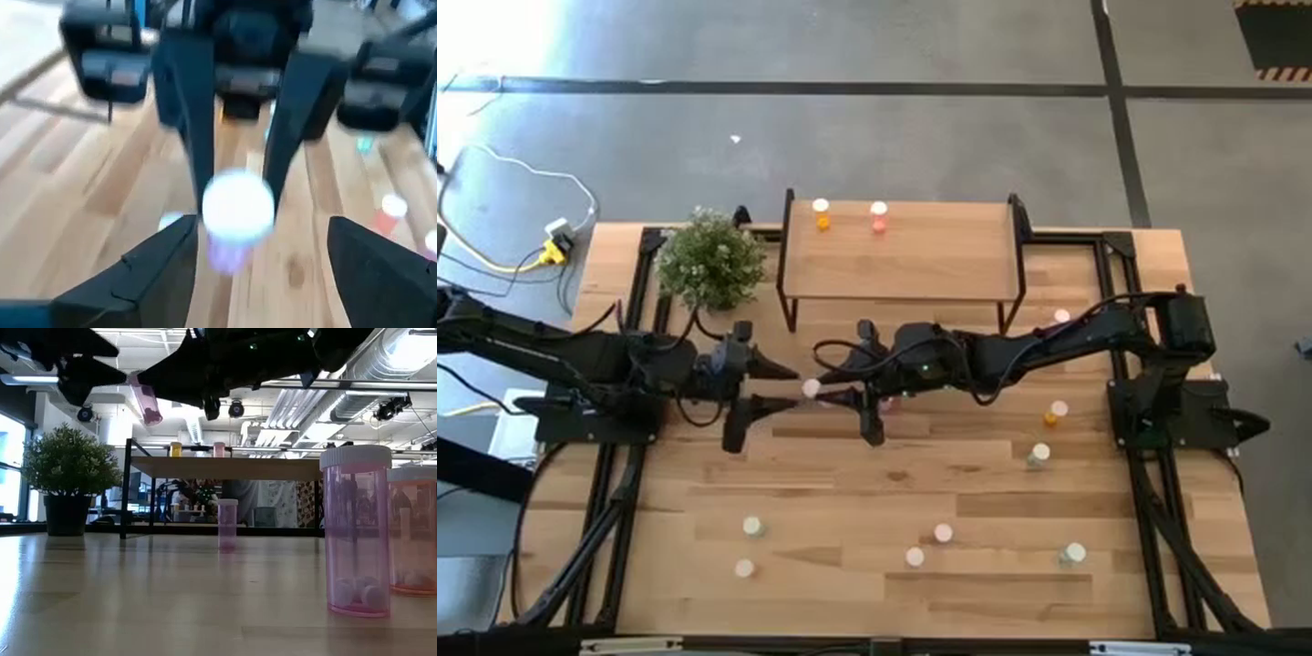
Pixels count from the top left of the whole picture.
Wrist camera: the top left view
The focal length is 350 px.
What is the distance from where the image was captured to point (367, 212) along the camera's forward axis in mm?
453

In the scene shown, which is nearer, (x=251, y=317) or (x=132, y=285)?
(x=132, y=285)

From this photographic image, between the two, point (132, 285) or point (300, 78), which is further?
point (300, 78)

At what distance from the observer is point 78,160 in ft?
1.475

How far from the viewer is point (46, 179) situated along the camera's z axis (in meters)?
0.416

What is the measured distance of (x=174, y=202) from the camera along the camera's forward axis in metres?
0.418

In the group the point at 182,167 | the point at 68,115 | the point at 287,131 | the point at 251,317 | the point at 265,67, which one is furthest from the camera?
the point at 68,115

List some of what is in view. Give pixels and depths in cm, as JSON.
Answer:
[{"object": "cap", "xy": [237, 204], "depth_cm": 12.0}]

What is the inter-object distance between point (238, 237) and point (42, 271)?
279 millimetres

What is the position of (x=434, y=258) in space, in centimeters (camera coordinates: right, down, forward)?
(21.9, 9.6, 33.8)

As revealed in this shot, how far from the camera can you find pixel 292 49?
167 mm

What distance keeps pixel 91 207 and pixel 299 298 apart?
24.2 centimetres

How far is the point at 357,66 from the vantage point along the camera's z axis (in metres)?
0.171

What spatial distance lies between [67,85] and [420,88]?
55.3cm

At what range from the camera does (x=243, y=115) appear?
0.199 m

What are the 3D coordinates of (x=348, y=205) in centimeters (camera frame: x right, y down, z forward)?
(17.6, 5.6, 45.8)

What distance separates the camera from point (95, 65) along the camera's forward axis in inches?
7.27

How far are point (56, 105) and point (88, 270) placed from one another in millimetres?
301
